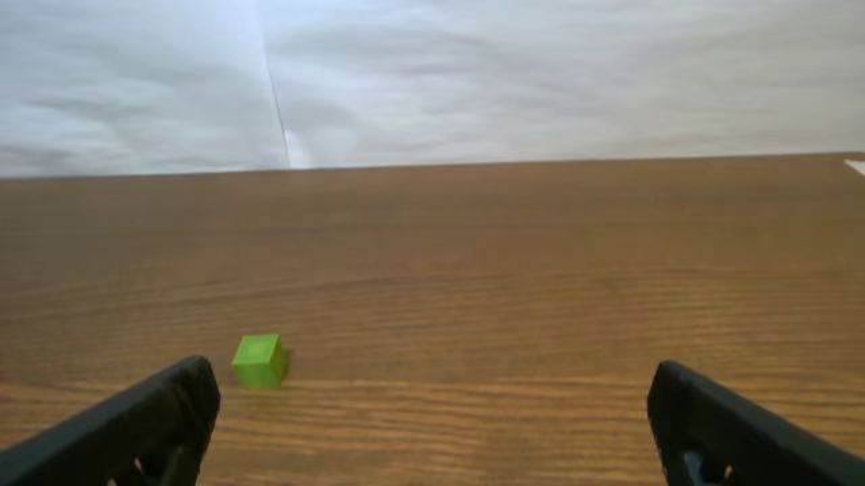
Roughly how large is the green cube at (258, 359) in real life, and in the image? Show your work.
Real span ≈ 3.7 cm
Endpoints: (258, 335), (258, 388)
Span in the image = 388 - 335 = 53 px
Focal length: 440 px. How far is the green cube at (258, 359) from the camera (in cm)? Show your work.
Depth = focal length × real span / span in the image = 440 × 3.7 / 53 = 30.7 cm
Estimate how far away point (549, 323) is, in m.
0.36
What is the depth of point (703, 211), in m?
0.49
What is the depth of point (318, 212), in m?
0.54
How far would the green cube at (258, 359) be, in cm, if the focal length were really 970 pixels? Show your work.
Depth = focal length × real span / span in the image = 970 × 3.7 / 53 = 67.7 cm
